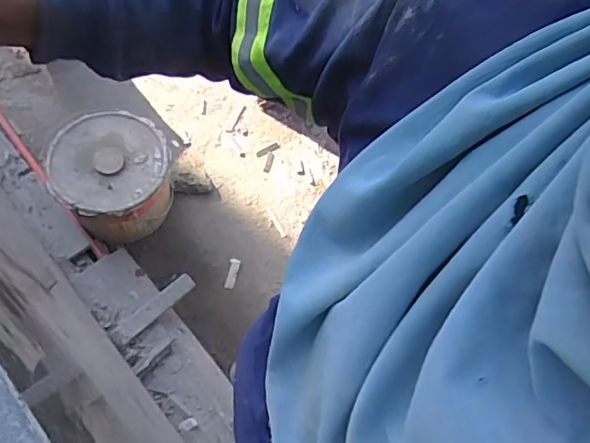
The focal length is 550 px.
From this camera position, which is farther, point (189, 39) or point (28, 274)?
point (28, 274)

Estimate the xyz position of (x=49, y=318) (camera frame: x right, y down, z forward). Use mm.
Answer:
(-594, 236, 1322)

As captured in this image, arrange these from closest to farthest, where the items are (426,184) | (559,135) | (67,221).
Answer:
(559,135)
(426,184)
(67,221)

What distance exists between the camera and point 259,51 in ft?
1.25

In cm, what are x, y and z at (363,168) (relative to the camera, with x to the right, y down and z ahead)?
(3.2, -2.5, 25.5)

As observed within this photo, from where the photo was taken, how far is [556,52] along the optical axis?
190mm

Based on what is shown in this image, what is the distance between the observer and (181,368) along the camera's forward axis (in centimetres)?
139.7

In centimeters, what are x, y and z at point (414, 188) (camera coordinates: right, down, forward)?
(5.0, -1.4, 22.9)

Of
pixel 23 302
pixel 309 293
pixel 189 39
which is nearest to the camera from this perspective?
pixel 309 293

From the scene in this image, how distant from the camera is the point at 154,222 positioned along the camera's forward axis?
150.4 centimetres

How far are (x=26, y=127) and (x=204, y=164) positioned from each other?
53.7 cm

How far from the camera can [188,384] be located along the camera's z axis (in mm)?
1382

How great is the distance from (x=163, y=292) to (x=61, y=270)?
0.868 ft

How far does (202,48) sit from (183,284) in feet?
3.38

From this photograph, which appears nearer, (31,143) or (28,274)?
(28,274)

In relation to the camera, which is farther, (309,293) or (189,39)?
(189,39)

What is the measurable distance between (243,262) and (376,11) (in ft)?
4.36

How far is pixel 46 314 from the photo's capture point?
1.32 meters

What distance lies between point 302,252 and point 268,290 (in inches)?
48.98

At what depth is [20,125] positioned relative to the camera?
162.3 centimetres

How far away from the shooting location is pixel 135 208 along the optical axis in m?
1.39

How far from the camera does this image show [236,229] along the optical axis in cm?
157.8

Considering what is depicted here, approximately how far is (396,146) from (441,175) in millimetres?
31
